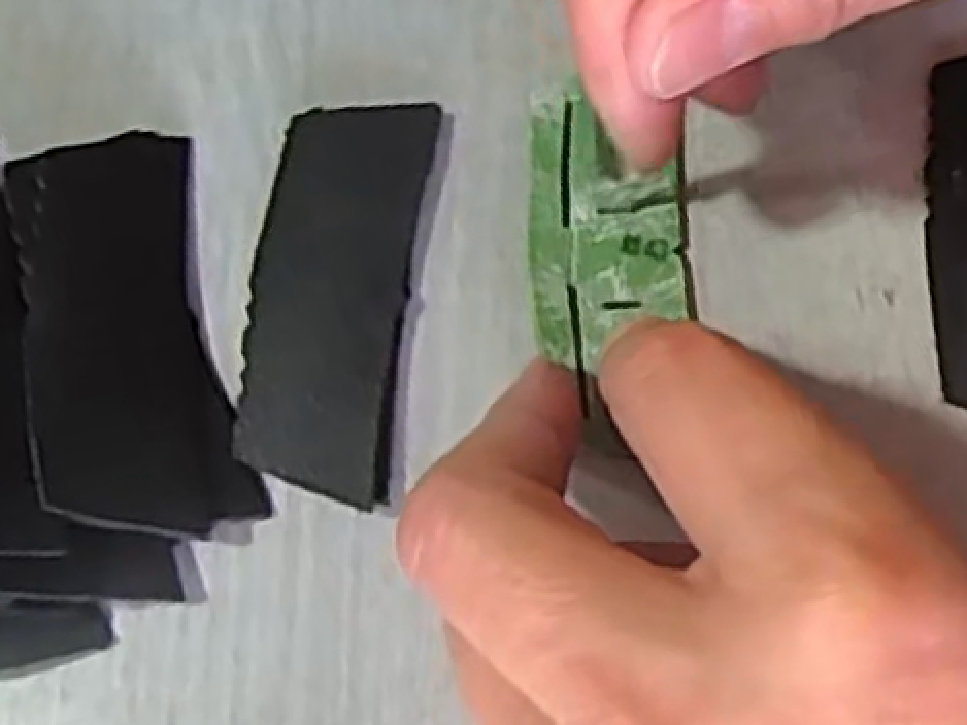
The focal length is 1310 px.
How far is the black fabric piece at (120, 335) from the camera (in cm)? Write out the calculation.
Edge pixels: (74, 145), (163, 533)
Real size: about 6.9 cm
Apparent size = sqrt((163 - 74)^2 + (533 - 145)^2) = 398 px
Depth = focal length * real size / apparent size = 1310 * 6.9 / 398 = 22.7 cm
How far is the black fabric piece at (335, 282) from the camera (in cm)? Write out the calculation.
Edge pixels: (371, 105), (315, 492)
Real size: about 7.0 cm
Apparent size = sqrt((371 - 315)^2 + (492 - 105)^2) = 391 px
Depth = focal length * real size / apparent size = 1310 * 7.0 / 391 = 23.5 cm
